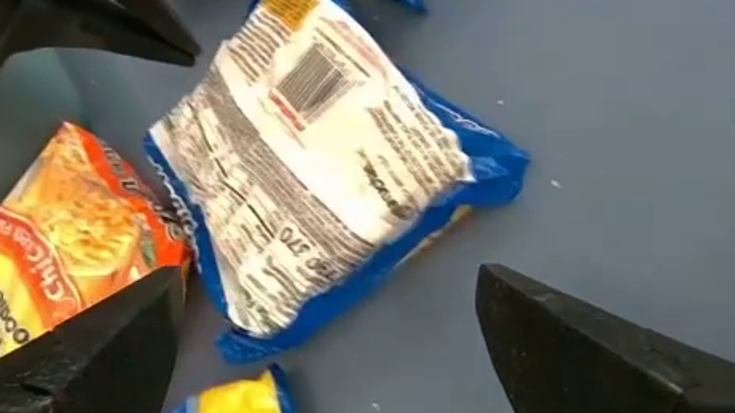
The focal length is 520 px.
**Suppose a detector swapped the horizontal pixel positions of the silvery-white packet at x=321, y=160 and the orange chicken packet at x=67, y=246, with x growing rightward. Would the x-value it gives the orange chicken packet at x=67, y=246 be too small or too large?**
Too large.

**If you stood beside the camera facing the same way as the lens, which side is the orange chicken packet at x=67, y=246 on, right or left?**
Left.

